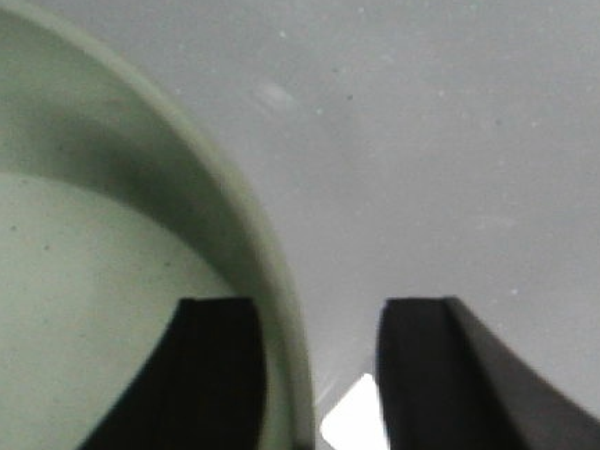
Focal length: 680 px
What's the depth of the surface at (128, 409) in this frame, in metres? 0.084 metres
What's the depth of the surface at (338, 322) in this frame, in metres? 0.156 metres
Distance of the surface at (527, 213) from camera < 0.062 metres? no
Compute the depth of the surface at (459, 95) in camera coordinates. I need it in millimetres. 147 millimetres
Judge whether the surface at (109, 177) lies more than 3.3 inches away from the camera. yes
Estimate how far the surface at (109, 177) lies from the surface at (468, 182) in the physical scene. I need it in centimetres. 7.8 centimetres
